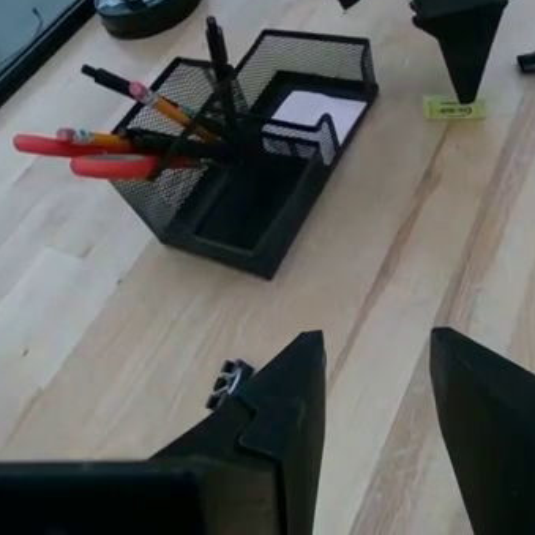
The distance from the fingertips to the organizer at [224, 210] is 12.2 in.
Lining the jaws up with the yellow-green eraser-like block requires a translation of 3.3 in right and 1.0 in up.
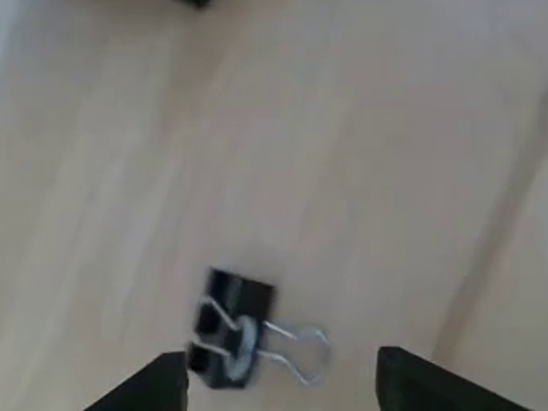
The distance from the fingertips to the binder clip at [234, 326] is 1.7 in.
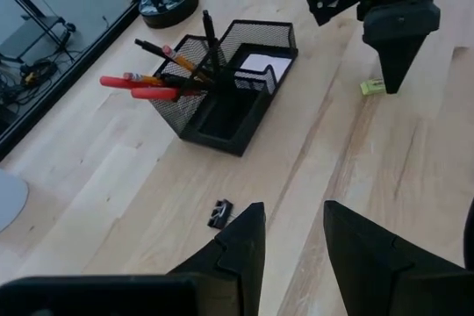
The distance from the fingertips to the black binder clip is 9.0 in.
